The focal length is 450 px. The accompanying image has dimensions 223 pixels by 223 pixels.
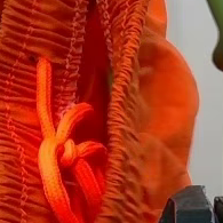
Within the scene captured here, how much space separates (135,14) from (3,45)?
38 millimetres

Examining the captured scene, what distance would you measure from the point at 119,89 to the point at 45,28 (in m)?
0.030

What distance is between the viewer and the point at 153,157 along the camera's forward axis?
125 mm

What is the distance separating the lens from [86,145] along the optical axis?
0.400 feet

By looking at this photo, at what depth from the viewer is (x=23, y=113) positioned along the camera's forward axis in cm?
13.0

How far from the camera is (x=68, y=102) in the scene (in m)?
0.132

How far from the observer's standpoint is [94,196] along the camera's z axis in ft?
0.367

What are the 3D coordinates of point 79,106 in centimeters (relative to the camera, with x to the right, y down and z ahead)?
(-0.8, -0.1, 13.0)

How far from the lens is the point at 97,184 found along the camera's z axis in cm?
11.5

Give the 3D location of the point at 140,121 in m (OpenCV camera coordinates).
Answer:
(0.008, 0.003, 0.129)

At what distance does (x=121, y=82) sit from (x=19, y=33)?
34 millimetres

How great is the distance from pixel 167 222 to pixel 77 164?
4.6 cm

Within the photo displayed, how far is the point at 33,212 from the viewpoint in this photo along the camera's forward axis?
0.363ft

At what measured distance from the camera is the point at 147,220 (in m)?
0.112

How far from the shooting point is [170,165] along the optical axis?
12.7 centimetres

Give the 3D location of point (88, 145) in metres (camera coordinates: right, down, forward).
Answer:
(-0.006, 0.009, 0.122)
